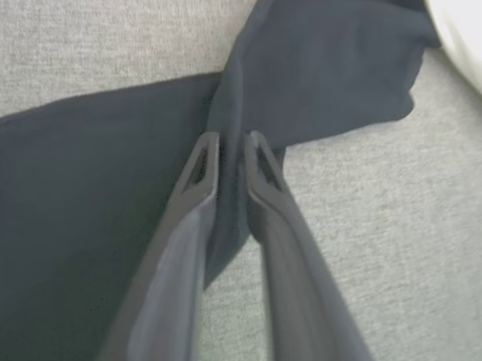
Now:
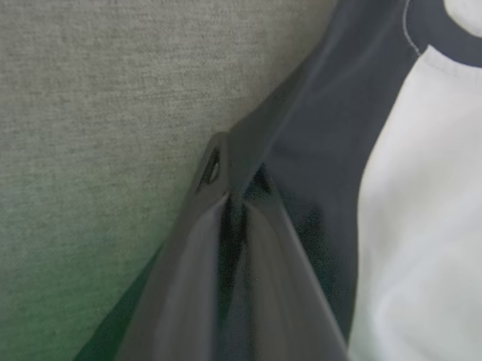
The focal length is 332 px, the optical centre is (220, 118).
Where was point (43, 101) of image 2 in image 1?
out of view
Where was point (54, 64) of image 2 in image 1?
out of view
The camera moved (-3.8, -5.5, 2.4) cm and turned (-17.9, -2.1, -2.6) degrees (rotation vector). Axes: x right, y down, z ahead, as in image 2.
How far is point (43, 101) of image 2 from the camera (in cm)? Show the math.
In image 1: out of view, so can't triangulate
Depth ~ 9.0 cm
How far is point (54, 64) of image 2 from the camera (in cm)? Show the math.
In image 1: out of view, so can't triangulate
Depth ~ 9.1 cm
